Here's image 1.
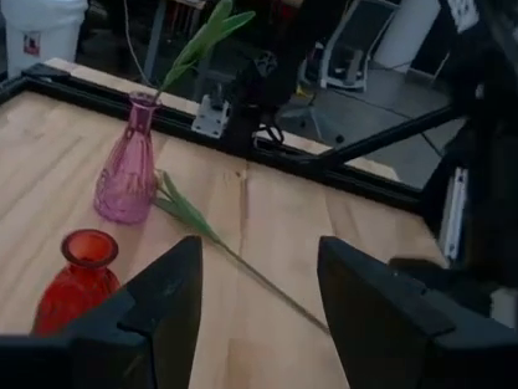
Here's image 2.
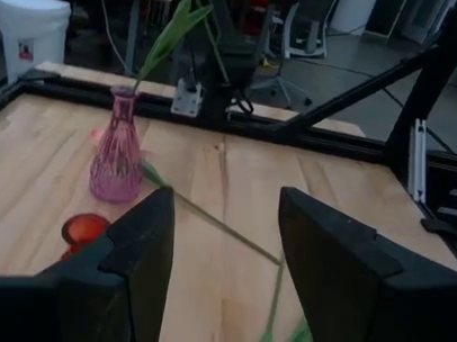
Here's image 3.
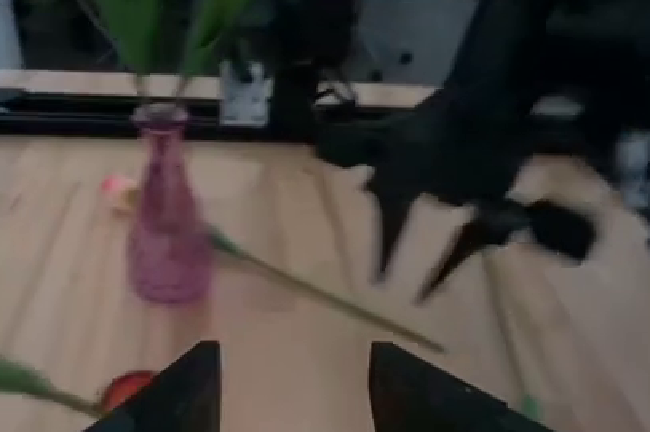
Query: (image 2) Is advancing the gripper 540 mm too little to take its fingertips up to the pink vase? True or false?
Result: false
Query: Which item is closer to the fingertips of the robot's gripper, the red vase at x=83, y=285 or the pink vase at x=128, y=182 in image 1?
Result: the red vase
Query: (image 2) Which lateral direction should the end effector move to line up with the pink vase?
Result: left
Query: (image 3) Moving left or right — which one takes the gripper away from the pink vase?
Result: right
